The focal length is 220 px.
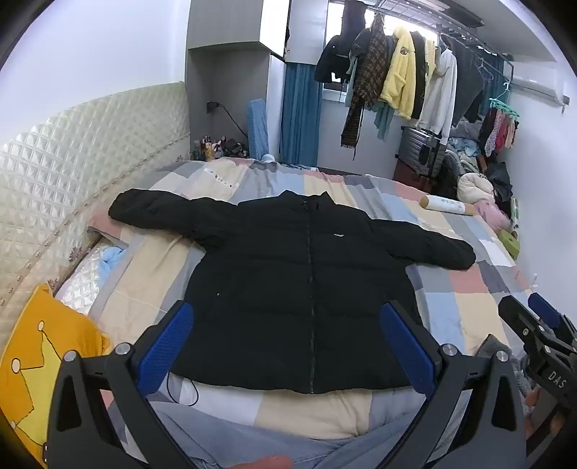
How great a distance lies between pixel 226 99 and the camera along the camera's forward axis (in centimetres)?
134.3

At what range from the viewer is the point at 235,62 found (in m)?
1.160

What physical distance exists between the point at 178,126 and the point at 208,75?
21.31 inches

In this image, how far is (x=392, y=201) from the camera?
3.093ft

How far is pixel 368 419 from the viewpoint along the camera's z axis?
302 millimetres

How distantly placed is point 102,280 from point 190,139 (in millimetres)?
1072

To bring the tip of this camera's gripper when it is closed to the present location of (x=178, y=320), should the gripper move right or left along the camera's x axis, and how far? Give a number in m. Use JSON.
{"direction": "left", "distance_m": 0.051}

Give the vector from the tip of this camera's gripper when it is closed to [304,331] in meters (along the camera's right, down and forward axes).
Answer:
(0.034, 0.143, 0.263)

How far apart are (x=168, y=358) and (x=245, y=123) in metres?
1.642

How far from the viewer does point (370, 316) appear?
17.14 inches

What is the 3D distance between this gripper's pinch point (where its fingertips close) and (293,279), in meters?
0.384

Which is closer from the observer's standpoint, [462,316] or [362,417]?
[362,417]

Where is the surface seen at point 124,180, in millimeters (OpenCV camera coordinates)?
(-668, -236, 710)

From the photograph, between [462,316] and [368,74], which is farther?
[368,74]

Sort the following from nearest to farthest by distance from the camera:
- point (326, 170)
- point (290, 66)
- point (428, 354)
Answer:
point (428, 354)
point (290, 66)
point (326, 170)

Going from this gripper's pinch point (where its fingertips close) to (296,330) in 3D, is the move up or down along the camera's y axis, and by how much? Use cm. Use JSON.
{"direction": "down", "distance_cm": 14.2}

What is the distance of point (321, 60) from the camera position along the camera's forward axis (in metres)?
1.400

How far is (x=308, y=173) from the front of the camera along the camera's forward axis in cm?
109.2

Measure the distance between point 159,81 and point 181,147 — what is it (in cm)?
44.5

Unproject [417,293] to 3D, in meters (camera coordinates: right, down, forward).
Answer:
(0.360, 0.154, 0.515)

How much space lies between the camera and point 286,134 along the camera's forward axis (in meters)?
2.143

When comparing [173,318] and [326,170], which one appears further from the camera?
[326,170]

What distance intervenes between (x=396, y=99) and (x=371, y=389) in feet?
5.004

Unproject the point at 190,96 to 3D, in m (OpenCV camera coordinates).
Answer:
(-0.593, -0.872, 1.067)

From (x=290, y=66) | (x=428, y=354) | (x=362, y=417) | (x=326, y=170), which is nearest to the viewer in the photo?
(x=428, y=354)

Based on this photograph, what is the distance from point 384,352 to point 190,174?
36.22 inches

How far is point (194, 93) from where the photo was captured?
110.4cm
